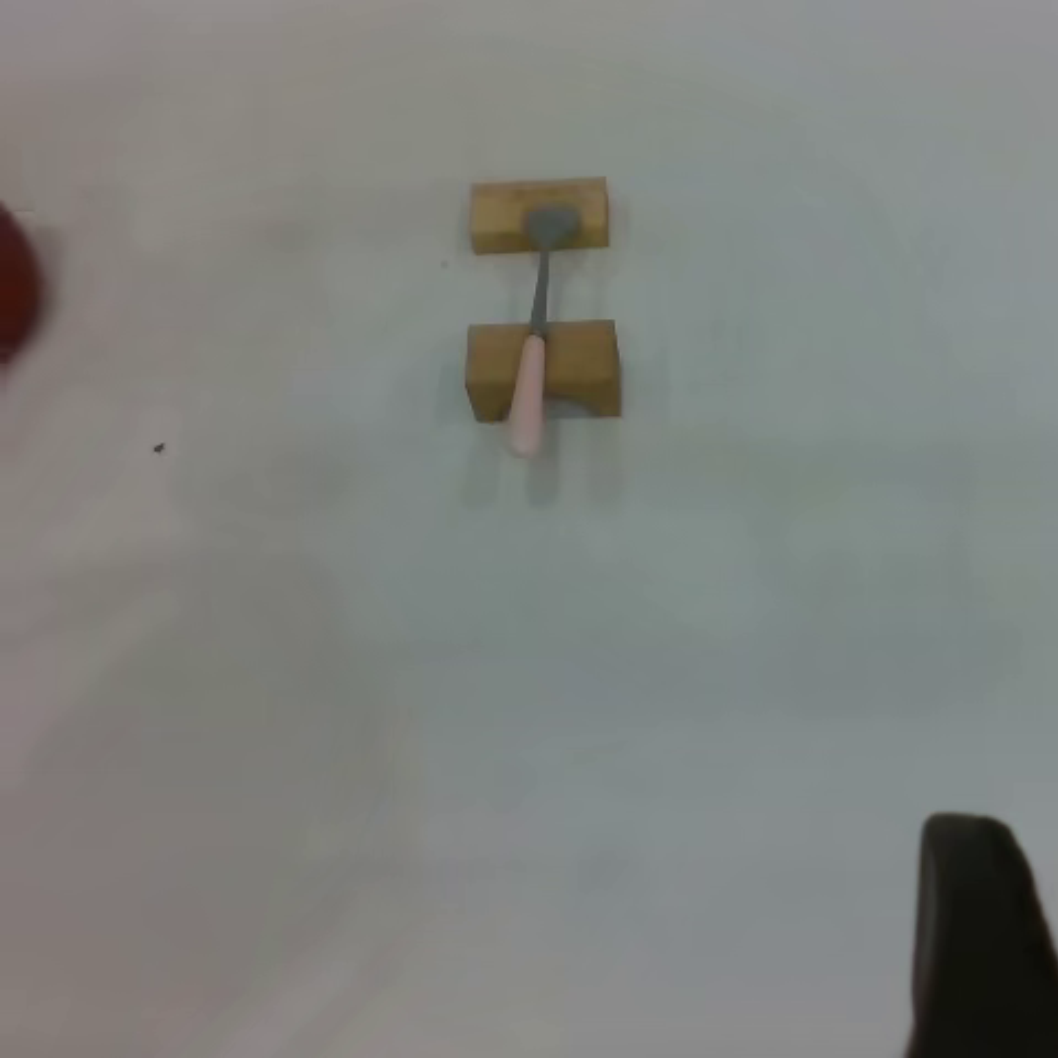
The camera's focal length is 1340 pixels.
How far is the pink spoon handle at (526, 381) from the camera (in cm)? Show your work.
Physical span ≈ 4.9 cm
Opposite edges: (524, 455), (528, 338)
Span in the image = sqrt((528 - 524)^2 + (455 - 338)^2) = 117 px
Depth = focal length * physical span / span in the image = 1340 * 4.9 / 117 = 56.1 cm
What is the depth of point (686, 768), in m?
0.483
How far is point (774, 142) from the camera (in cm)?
63.3
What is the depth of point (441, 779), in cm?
48.2
